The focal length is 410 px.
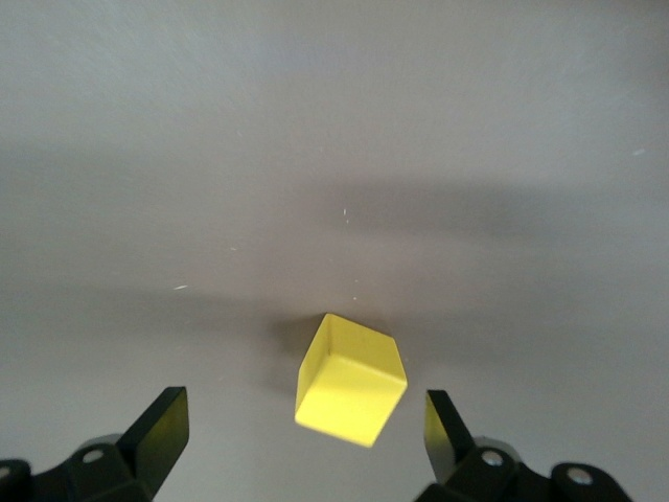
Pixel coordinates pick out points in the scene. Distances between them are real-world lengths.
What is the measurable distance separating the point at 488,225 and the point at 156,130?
20.0 centimetres

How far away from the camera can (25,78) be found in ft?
0.698

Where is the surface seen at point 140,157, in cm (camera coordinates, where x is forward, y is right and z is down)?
(22.7, -11.1, -5.4)

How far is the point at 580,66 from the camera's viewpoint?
0.718ft

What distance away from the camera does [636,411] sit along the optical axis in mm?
292

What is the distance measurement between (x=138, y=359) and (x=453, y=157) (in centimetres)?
23.8

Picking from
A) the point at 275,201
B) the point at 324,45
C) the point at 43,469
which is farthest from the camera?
the point at 43,469

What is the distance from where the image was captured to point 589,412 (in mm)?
291

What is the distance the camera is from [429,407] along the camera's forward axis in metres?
0.141

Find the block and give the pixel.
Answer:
(351,381)

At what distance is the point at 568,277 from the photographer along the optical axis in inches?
10.13

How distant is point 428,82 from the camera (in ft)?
0.718

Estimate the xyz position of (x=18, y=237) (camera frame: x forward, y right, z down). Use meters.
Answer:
(0.239, -0.190, -0.009)

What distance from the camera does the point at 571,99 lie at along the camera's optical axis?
0.224 meters

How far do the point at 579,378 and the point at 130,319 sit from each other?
1.009ft

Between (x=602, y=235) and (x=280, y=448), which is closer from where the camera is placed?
(x=602, y=235)

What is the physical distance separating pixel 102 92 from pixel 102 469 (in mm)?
194

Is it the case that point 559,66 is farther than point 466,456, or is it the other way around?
point 559,66
